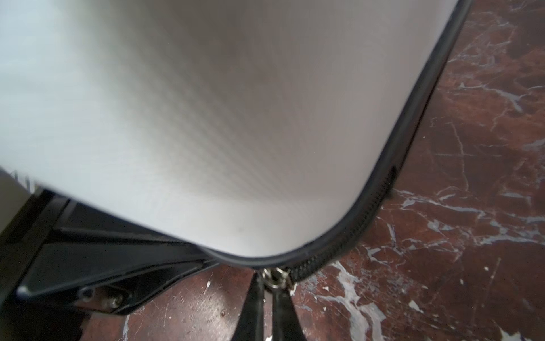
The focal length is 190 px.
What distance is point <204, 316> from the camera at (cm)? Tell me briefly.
Point <204, 316> lies at roughly 18.4 cm from the camera.
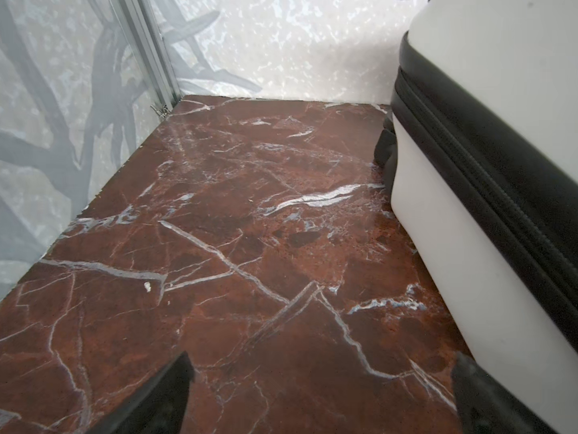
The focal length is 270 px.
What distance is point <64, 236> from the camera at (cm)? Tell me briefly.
Point <64, 236> lies at roughly 25.9 cm from the camera.
